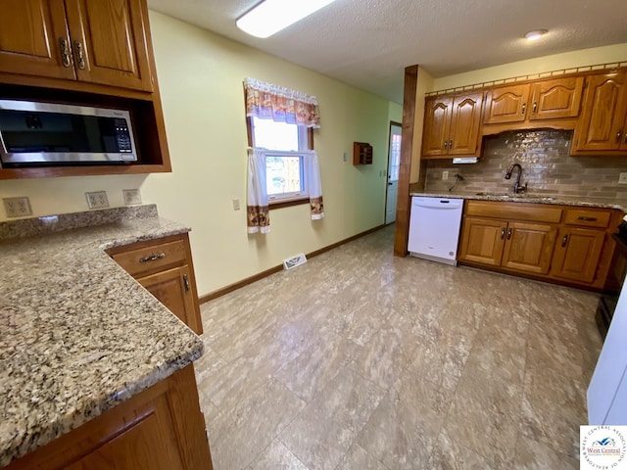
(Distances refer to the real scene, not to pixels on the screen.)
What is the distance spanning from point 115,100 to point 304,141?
76.3 inches

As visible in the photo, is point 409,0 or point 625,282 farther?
point 409,0

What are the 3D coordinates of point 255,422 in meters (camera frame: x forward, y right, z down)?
(1.34, -0.30, 0.95)

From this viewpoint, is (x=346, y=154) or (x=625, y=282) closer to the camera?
(x=625, y=282)

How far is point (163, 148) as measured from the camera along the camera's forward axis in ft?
5.65

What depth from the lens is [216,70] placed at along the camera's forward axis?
2266mm

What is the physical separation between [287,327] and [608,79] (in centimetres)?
360

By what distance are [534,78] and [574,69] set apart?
329mm

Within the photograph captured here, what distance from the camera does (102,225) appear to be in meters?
1.79

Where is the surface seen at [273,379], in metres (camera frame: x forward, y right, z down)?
(1.60, -0.24, 0.87)

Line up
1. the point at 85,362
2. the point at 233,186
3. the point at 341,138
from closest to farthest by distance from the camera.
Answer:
1. the point at 85,362
2. the point at 233,186
3. the point at 341,138

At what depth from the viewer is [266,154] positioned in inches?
111

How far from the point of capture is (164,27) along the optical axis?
6.36 feet

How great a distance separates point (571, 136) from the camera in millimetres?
2795

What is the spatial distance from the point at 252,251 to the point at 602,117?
11.8 ft

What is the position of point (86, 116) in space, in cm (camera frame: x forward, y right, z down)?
(147, -125, -66)

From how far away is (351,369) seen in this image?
1.67m

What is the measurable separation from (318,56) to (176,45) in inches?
53.1

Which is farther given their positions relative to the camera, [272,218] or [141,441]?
[272,218]

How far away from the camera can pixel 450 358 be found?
68.6 inches

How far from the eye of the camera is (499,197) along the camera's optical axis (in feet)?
9.28

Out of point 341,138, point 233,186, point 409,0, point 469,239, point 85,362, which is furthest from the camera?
point 341,138

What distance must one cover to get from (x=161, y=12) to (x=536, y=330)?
362 centimetres
